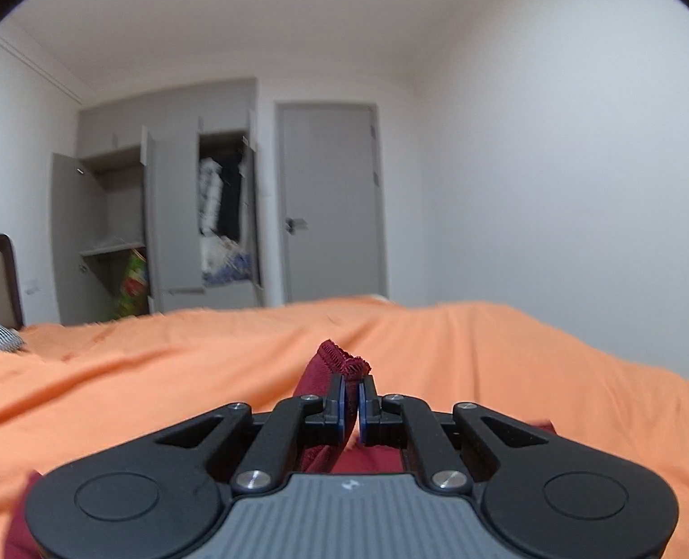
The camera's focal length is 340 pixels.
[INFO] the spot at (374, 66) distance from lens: 2.6 m
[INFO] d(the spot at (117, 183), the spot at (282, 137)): 1.8 m
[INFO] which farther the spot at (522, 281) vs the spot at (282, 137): The spot at (282, 137)
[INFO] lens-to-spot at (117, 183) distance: 2.7 m
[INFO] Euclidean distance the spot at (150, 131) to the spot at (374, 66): 2.0 m
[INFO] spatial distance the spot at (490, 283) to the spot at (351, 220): 1.2 m
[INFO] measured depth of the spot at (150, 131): 2.3 m
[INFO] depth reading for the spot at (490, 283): 2.0 m
